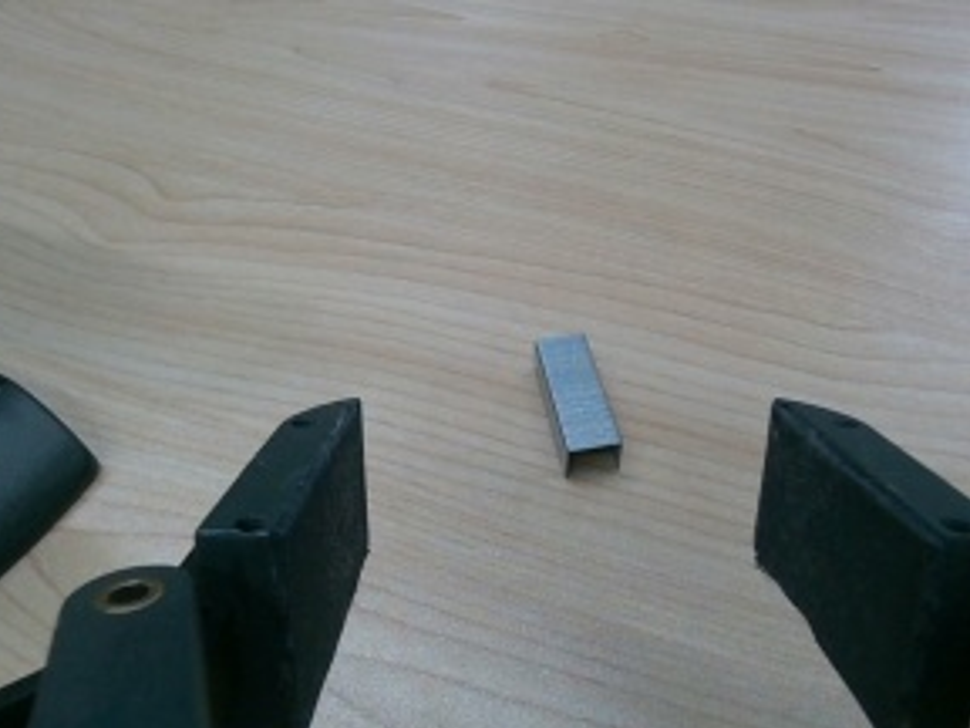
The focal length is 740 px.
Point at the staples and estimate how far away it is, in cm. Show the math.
Pixel: (574, 402)
Edge pixels: (546, 411), (604, 395)
Size in the image = sqrt((604 - 546)**2 + (411 - 395)**2) = 60 px
True size ~ 1.4 cm
Depth = focal length * true size / size in the image = 740 * 1.4 / 60 = 17.3 cm
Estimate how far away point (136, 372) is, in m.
0.189
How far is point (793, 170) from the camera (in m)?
0.240
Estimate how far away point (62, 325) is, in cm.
20.2
